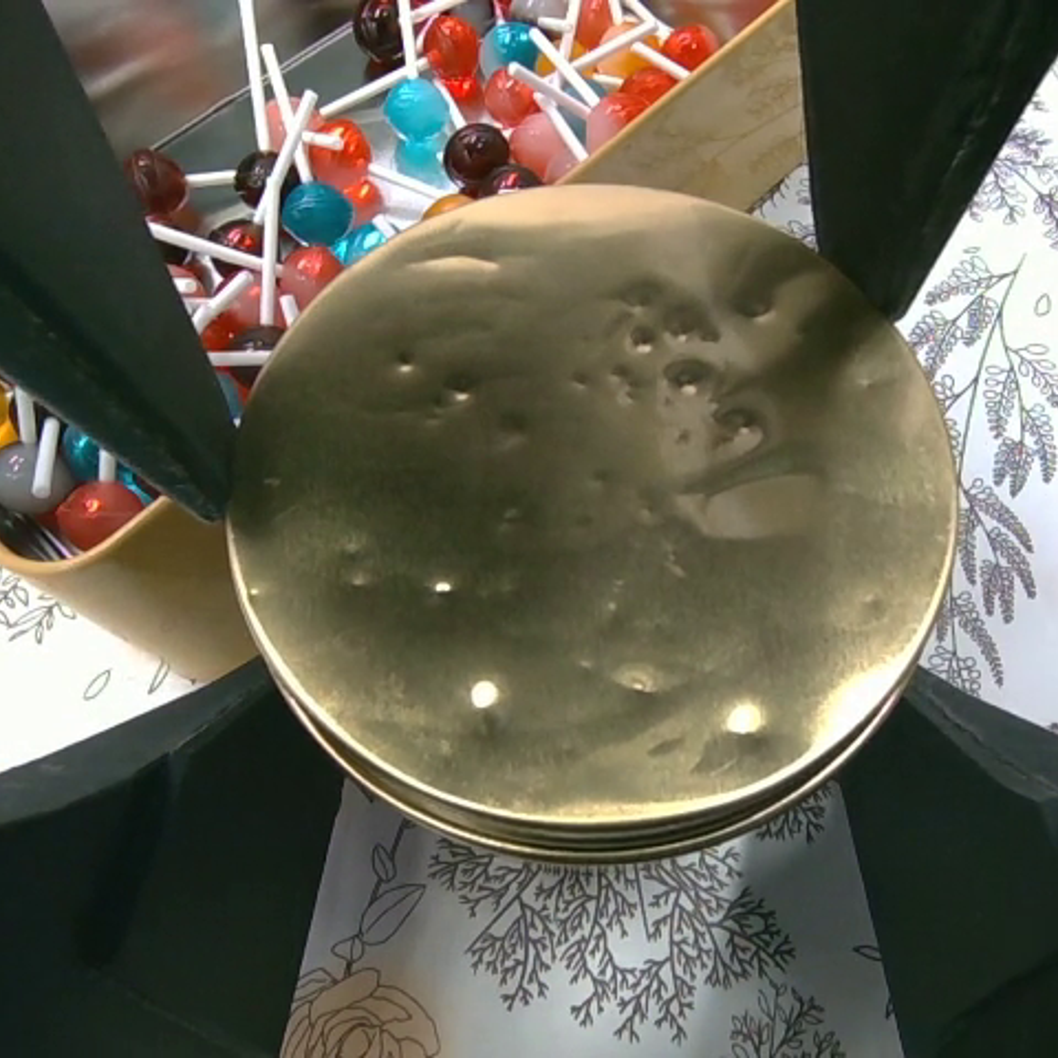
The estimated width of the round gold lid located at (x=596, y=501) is 78 millimeters.
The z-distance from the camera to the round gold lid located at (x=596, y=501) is 94 millimeters.
